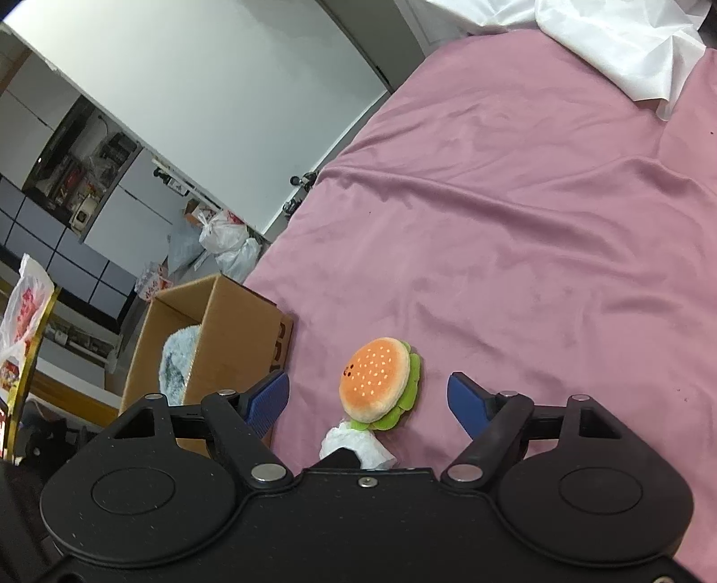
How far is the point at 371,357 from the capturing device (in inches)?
7.84

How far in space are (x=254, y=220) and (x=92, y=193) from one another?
5.094 ft

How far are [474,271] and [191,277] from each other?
182.6 centimetres

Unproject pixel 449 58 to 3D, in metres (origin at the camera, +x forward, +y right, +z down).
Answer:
(0.367, 0.113, -0.328)

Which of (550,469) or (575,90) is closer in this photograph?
(550,469)

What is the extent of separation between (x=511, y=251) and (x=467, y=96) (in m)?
0.215

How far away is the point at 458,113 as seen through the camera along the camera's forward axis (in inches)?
11.78

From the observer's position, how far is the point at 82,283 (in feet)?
6.425

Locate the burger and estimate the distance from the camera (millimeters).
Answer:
[379,384], 184 millimeters

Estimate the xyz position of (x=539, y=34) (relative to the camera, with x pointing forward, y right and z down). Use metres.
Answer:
(0.273, 0.209, -0.319)

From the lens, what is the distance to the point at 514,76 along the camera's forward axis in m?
0.275

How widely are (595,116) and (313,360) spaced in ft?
1.022

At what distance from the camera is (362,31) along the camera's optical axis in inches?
40.85

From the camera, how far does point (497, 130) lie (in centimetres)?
25.7

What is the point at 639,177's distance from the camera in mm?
155

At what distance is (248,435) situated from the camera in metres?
0.069

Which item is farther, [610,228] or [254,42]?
[254,42]

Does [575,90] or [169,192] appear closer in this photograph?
[575,90]
